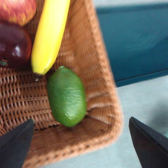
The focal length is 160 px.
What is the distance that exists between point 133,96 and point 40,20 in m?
0.205

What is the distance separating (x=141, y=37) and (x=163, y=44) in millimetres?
50

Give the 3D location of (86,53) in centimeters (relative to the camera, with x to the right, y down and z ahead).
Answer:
(0.4, -4.9, 25.2)

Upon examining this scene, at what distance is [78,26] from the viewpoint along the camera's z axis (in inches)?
10.20

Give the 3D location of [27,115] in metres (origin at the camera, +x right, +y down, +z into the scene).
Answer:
(-0.086, 0.048, 0.241)

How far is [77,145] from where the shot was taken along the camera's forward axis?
19.9cm

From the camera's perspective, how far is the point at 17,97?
0.795 ft

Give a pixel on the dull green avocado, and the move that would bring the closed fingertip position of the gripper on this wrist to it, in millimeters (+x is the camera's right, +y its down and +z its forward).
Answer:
[67, 96], offset (-21, -14, 84)

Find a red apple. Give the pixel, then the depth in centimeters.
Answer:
(11, 8), 20.5 centimeters

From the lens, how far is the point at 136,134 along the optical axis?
10.8cm

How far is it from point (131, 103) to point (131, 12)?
188 millimetres

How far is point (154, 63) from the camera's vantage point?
0.322m

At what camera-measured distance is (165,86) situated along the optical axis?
0.318 metres

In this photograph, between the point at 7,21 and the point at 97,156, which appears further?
the point at 97,156

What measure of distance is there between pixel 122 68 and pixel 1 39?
207 mm

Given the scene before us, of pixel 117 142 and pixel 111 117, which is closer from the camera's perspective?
pixel 111 117

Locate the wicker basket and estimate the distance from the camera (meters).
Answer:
[104, 70], 0.226 meters

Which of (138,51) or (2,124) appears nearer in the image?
(2,124)

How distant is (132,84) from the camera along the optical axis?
30.2cm

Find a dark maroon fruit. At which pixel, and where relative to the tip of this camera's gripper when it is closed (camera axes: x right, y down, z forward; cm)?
(6, 44), offset (-9.6, -7.9, 7.3)

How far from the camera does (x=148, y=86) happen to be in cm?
31.0

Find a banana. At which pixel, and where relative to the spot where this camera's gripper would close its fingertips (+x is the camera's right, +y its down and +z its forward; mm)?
(49, 34), offset (-48, -100, 103)
